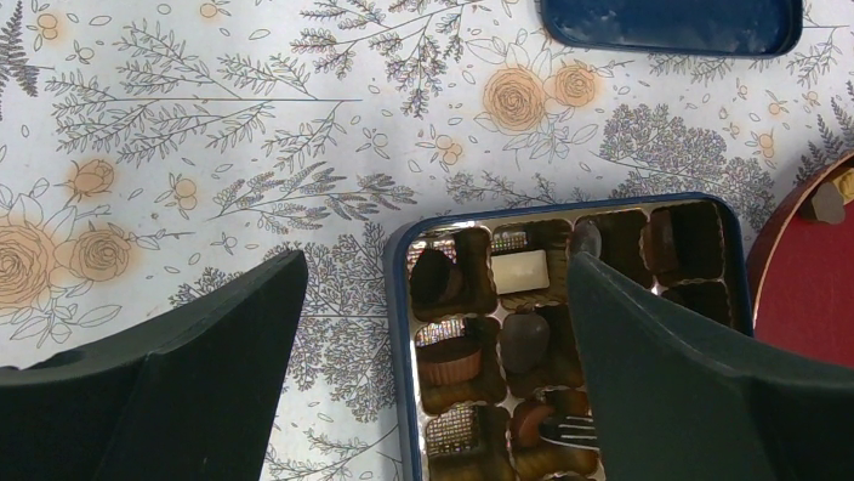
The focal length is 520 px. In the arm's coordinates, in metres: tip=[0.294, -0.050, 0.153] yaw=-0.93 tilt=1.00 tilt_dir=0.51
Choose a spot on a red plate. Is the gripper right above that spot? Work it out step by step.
Red plate: at (843, 277)
Going straight down, the gripper lands at: (397, 258)
Error right in the image ~ 0.306 m
Error up in the image ~ -0.014 m
Image right, in the arm's axes = (cos(yaw), sin(yaw)) = (cos(-0.93), sin(-0.93)) = (0.598, -0.802)
Image up, in the arm's axes = (-sin(yaw), cos(yaw)) = (0.802, 0.598)
Move = error right * image right + error up * image up = 0.306 * (0.598, -0.802) + (-0.014) * (0.802, 0.598) = (0.172, -0.254) m
Target = tip + move = (0.294, -0.050) + (0.172, -0.254) = (0.466, -0.304) m
Length of the move = sqrt(0.172**2 + (-0.254)**2) = 0.307 m
Lined up (within 0.02 m)? 0.307 >= 0.02, so no
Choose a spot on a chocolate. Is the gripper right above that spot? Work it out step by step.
Chocolate: at (525, 334)
Going straight down, the gripper lands at: (397, 258)
Error right in the image ~ 0.073 m
Error up in the image ~ -0.042 m
Image right, in the arm's axes = (cos(yaw), sin(yaw)) = (cos(-0.93), sin(-0.93)) = (0.598, -0.802)
Image up, in the arm's axes = (-sin(yaw), cos(yaw)) = (0.802, 0.598)
Move = error right * image right + error up * image up = 0.073 * (0.598, -0.802) + (-0.042) * (0.802, 0.598) = (0.010, -0.084) m
Target = tip + move = (0.294, -0.050) + (0.010, -0.084) = (0.304, -0.134) m
Length of the move = sqrt(0.010**2 + (-0.084)**2) = 0.085 m
Lined up (within 0.02 m)? 0.085 >= 0.02, so no
